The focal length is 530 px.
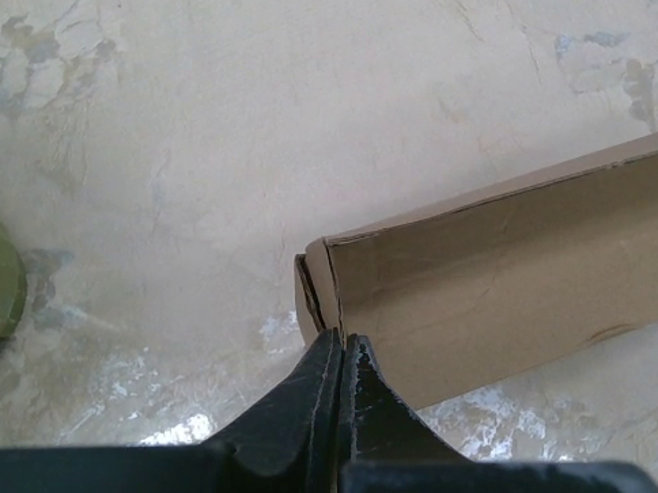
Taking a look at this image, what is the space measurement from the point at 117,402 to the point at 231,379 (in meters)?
0.07

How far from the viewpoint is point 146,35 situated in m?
0.42

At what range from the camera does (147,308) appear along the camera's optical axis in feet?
1.16

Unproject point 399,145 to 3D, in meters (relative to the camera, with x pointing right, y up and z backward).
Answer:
(0.052, 0.075, -0.393)

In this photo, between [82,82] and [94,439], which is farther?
[82,82]

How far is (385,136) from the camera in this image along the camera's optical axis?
0.40m

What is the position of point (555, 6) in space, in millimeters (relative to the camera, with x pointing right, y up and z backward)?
(192, 204, -436)

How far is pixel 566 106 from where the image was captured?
1.334 ft

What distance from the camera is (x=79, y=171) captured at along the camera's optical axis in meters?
0.38

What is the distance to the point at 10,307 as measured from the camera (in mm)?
323

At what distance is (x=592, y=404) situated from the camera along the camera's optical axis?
33.7 centimetres

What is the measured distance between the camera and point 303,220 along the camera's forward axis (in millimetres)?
373

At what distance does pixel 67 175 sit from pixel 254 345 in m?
0.18

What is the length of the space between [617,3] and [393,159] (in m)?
0.26

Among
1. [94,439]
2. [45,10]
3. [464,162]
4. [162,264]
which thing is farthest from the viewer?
[45,10]

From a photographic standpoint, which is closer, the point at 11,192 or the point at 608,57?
the point at 11,192

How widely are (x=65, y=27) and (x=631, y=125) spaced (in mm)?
443
